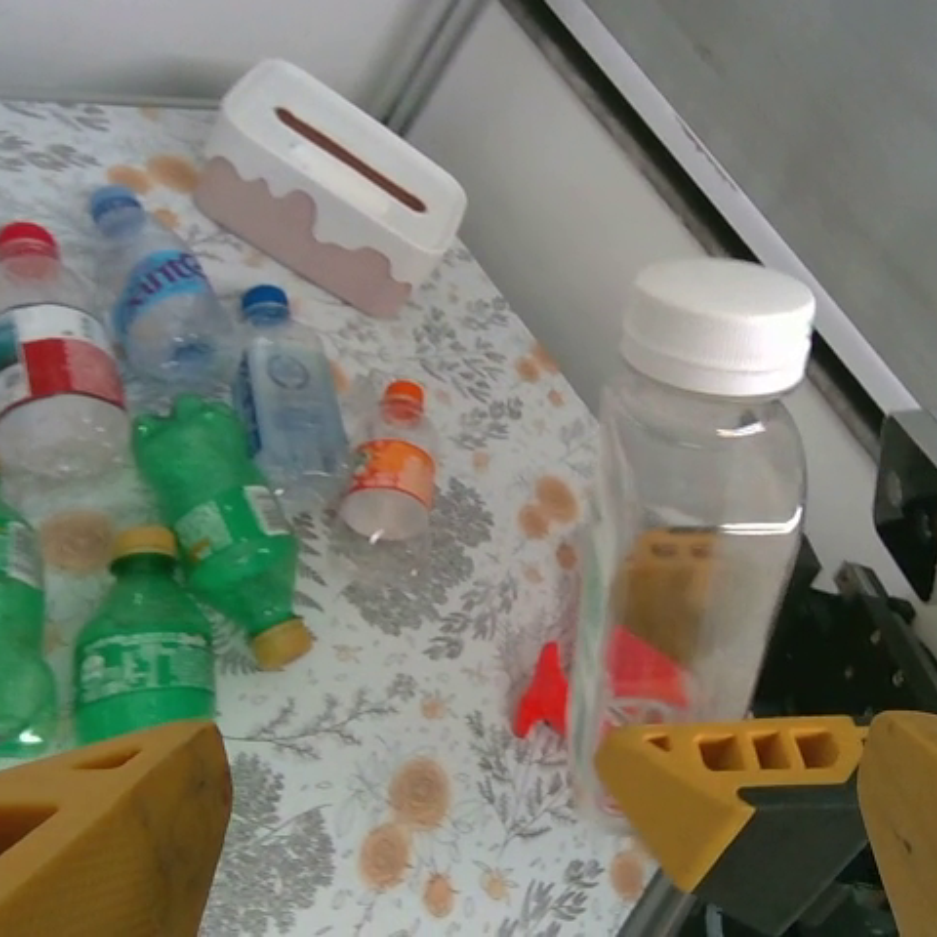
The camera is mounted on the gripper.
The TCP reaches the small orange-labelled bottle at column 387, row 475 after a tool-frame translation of 96 millimetres to the left, 142 millimetres down and 370 millimetres forward.
